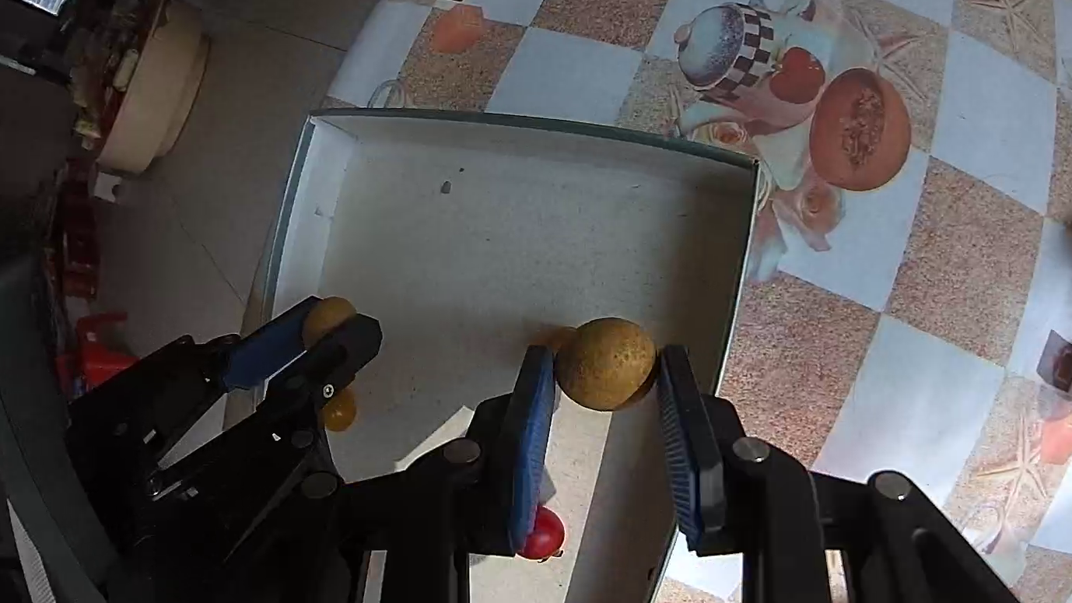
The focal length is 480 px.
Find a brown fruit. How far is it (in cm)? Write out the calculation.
Position in the image: (604, 363)
Endpoints: (559, 351), (650, 375)
Size in the image = √((650 − 559)² + (375 − 351)²) = 94 px
Real size ≈ 2.3 cm
Depth = focal length × real size ÷ size in the image = 480 × 2.3 ÷ 94 = 11.7 cm
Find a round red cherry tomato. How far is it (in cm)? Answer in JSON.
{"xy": [543, 543], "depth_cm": 15.3}
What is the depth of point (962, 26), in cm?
15.4
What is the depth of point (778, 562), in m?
0.05
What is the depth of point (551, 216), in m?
0.19
